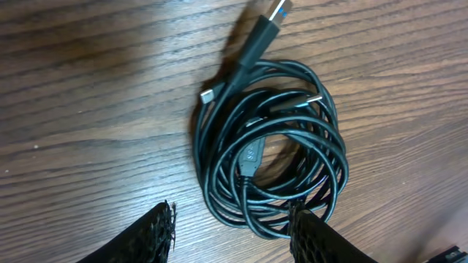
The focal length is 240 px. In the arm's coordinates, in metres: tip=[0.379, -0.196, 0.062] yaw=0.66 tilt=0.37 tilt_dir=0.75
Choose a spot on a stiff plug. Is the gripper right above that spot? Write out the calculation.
Stiff plug: pixel (255, 44)
Spot straight below the gripper: (198, 149)
Offset right in the image ≈ 0.029 m
Offset up in the image ≈ 0.061 m
Image right, in the arm's axes = (cos(yaw), sin(yaw)) = (cos(0.66), sin(0.66)) = (0.790, 0.613)
Image up, in the arm's axes = (-sin(yaw), cos(yaw)) = (-0.613, 0.790)
Move = offset right × image right + offset up × image up = 0.029 × (0.790, 0.613) + 0.061 × (-0.613, 0.790) = (-0.014, 0.066) m
New position = tip + move = (0.379, -0.196) + (-0.014, 0.066) = (0.365, -0.130) m
Length of the move = √((-0.014)² + 0.066²) = 0.067 m
Lined up (within 0.02 m)? 0.067 ≥ 0.02, so no
